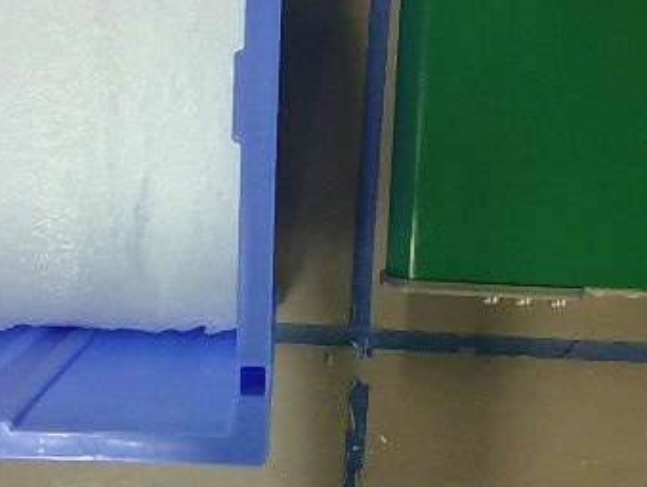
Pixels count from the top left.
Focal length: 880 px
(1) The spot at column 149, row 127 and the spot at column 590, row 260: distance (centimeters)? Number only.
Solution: 19.6
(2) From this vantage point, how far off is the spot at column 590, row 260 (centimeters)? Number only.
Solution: 36.4
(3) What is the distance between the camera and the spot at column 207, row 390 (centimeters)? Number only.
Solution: 34.2
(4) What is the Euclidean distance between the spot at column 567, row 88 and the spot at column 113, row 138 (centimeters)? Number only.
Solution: 19.5
